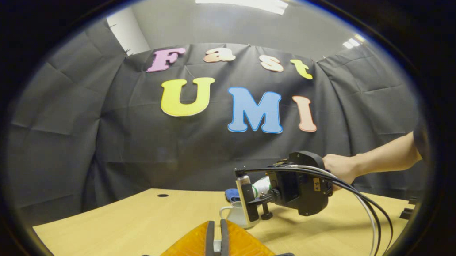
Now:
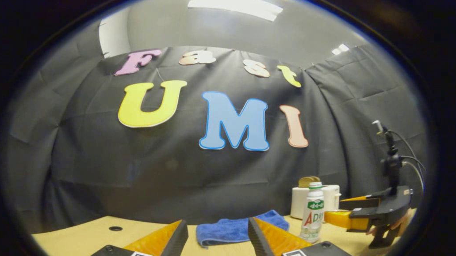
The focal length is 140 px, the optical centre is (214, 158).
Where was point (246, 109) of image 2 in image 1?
[263, 100]
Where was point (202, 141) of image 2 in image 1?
[230, 125]
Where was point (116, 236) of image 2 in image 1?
[164, 201]
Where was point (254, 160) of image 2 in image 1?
[270, 140]
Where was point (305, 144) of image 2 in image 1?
[314, 129]
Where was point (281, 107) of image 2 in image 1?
[293, 97]
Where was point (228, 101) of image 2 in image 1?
[249, 94]
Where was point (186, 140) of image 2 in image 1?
[217, 125]
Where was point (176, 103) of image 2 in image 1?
[208, 97]
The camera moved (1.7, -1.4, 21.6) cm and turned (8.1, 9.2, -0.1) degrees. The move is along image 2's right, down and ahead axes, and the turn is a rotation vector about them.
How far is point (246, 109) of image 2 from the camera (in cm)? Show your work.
Match in image 1: (263, 100)
Lens distortion: too large to triangulate
Estimated depth ≈ 70.7 cm
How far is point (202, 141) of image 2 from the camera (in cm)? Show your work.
Match in image 1: (230, 125)
Lens distortion: too large to triangulate
Estimated depth ≈ 63.6 cm
